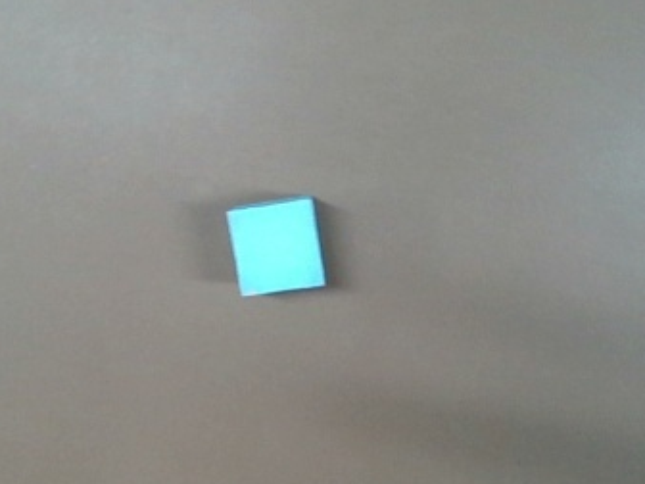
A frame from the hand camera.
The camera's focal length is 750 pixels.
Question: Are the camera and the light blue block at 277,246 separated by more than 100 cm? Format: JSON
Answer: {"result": false}

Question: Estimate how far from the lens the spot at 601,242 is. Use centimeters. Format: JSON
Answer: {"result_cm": 58.7}

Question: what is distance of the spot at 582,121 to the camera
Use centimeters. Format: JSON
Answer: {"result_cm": 57.7}

